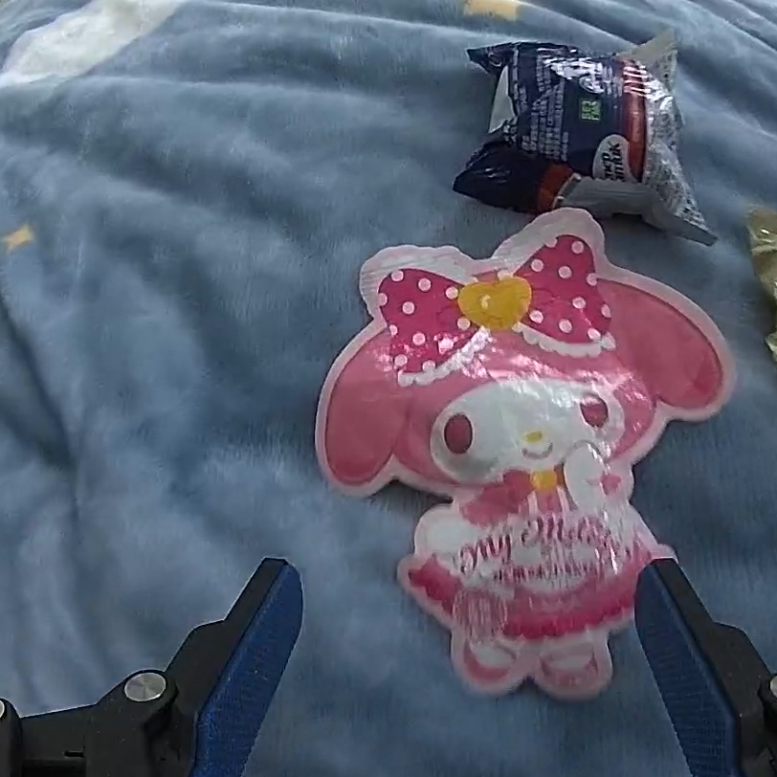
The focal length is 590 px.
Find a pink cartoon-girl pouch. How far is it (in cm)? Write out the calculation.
Position in the image: (510, 386)
Opposite edges: (327, 376), (631, 486)
Size in the image = √((631 - 327)² + (486 - 376)²) = 323 px
Physical size ≈ 8.1 cm
Depth = focal length · physical size / size in the image = 590 · 8.1 / 323 = 14.8 cm
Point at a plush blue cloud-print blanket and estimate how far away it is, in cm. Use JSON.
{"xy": [27, 441], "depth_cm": 14.2}
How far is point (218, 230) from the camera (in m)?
0.17
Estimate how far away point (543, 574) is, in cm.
12.8
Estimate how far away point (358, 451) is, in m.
0.14
